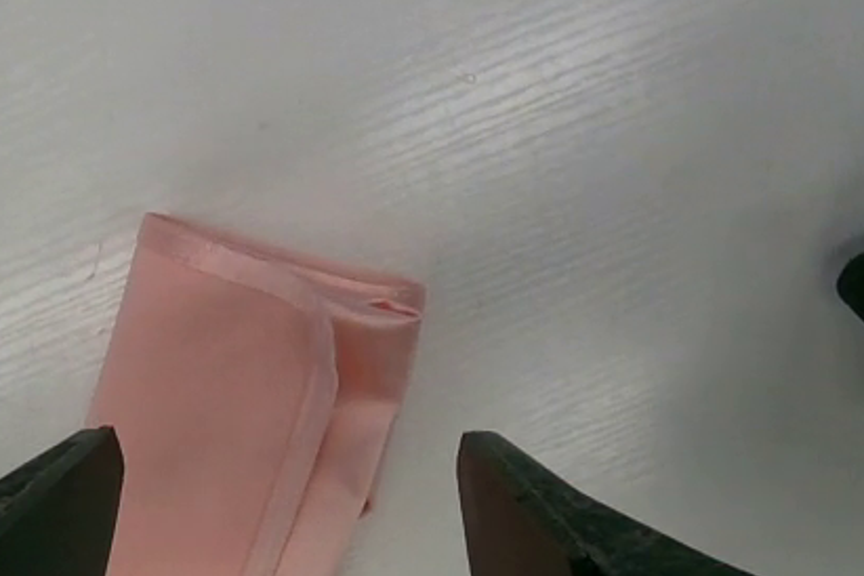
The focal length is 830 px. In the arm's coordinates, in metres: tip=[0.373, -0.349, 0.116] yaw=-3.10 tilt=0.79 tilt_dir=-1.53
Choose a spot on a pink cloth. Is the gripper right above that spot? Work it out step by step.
Pink cloth: pixel (259, 360)
Spot straight below the gripper: (301, 376)
Offset right in the image: about -0.013 m
Offset up in the image: about 0.006 m
Image right, in the arm's axes = (cos(yaw), sin(yaw)) = (cos(-3.10), sin(-3.10)) = (-0.999, -0.042)
Image up, in the arm's axes = (-sin(yaw), cos(yaw)) = (0.042, -0.999)
Move = offset right * image right + offset up * image up = -0.013 * (-0.999, -0.042) + 0.006 * (0.042, -0.999) = (0.013, -0.005) m
New position = tip + move = (0.373, -0.349) + (0.013, -0.005) = (0.386, -0.354) m
Length of the move = sqrt(0.013^2 + (-0.005)^2) = 0.014 m
Lined up (within 0.02 m)? 0.014 < 0.02, so yes
